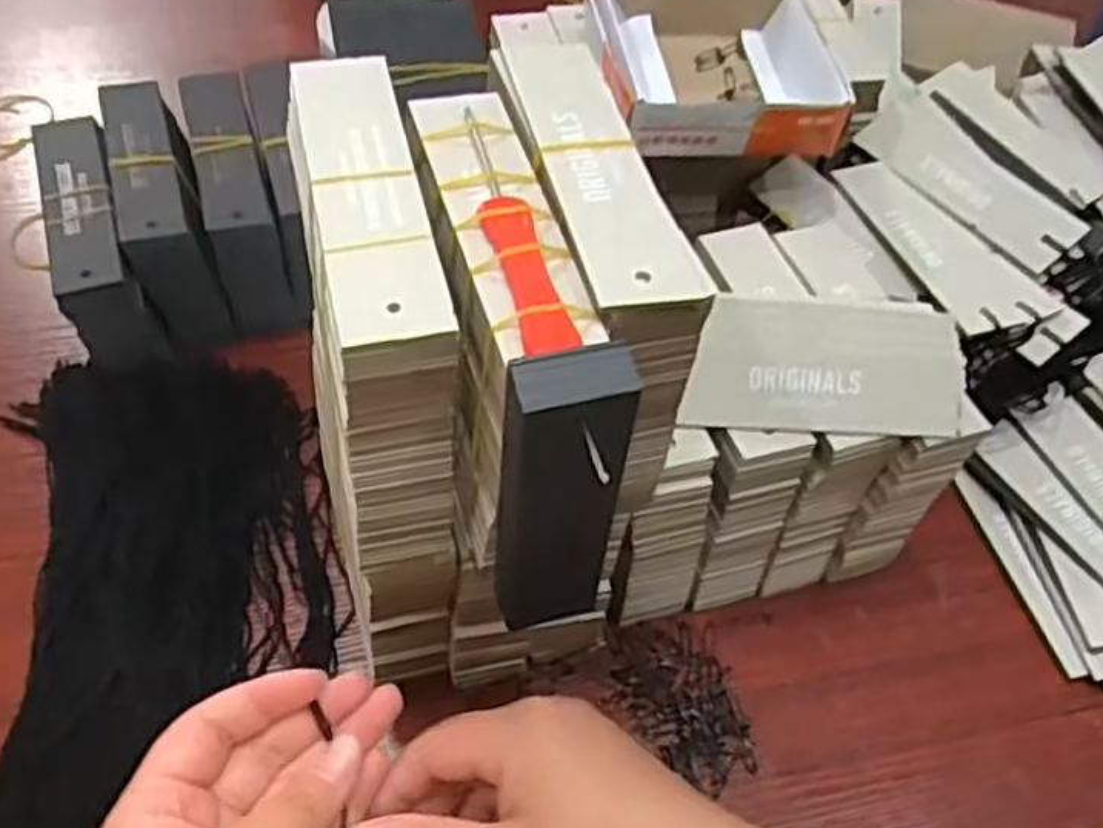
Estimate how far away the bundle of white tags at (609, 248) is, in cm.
34.9
